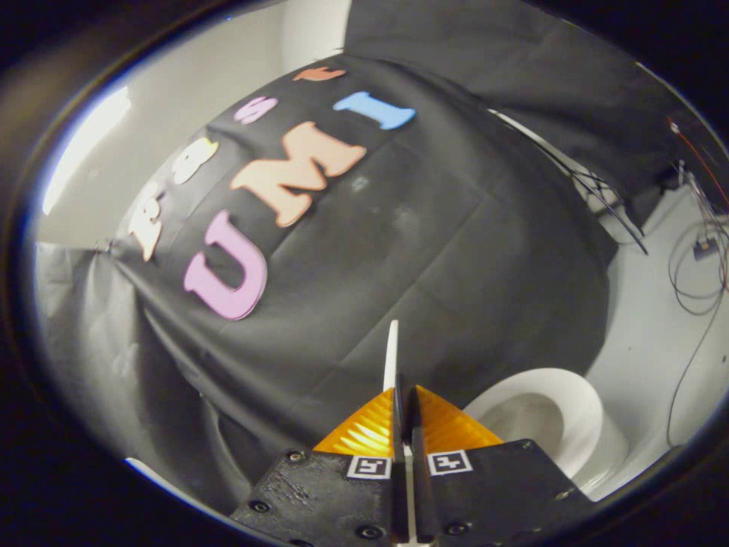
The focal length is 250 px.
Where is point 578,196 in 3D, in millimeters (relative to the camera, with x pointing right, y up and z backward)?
(689, 309, -535)

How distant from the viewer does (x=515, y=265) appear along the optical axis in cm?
49.0

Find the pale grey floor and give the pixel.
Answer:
(664, 335)

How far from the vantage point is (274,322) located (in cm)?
56.3

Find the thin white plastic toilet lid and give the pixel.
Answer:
(391,349)

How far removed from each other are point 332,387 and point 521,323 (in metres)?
0.474

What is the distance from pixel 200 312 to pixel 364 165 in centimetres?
67.4

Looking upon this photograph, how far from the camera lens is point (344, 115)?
2.042 ft

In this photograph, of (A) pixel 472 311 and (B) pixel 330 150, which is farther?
(B) pixel 330 150

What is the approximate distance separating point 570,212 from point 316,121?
85.8 centimetres

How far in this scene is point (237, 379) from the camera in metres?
0.536

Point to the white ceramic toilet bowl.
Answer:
[558,418]

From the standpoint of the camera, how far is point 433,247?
0.526 meters

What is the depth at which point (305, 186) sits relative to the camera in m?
0.592

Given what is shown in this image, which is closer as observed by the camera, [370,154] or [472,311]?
[472,311]

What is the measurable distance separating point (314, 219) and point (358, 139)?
30.4 cm

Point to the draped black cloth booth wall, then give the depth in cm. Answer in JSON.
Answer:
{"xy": [383, 257], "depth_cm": 54.1}

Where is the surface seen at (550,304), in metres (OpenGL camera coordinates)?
(0.448, -0.086, -0.464)

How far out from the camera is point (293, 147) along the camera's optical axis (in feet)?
2.040

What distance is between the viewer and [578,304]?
45.2 cm
